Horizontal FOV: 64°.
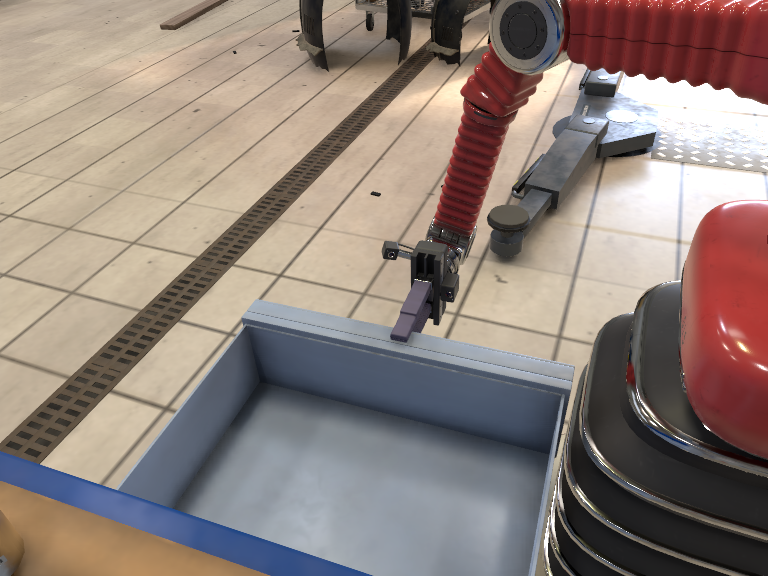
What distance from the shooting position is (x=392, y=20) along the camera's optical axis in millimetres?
3961

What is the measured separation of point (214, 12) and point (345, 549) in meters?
4.849

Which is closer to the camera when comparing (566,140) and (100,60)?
(566,140)

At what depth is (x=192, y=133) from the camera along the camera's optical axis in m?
2.986

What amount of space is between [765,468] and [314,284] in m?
1.517

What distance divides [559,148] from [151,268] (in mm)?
1579

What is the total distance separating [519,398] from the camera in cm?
80.4

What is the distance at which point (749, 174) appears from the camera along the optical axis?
8.076 feet

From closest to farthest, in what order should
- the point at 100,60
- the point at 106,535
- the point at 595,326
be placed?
the point at 106,535 → the point at 595,326 → the point at 100,60

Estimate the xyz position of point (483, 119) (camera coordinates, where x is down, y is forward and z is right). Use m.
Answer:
(-0.232, 0.849, 0.137)

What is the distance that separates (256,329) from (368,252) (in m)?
1.257

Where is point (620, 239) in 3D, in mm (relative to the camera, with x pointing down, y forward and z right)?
(-168, 2141, 821)

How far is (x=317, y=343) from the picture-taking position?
2.872 feet

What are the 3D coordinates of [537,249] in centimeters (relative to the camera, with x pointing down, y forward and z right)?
(-13.2, 211.4, 52.6)

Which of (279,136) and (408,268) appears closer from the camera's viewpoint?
(408,268)

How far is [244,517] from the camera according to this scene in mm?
794

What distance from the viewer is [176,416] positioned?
30.59 inches

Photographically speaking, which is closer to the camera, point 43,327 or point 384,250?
point 384,250

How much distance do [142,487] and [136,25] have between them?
464.7cm

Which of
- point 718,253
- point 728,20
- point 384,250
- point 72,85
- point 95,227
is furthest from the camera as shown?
point 72,85

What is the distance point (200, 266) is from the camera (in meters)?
2.108

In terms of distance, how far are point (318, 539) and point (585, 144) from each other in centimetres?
203.8

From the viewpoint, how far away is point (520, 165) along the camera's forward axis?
259.7 centimetres
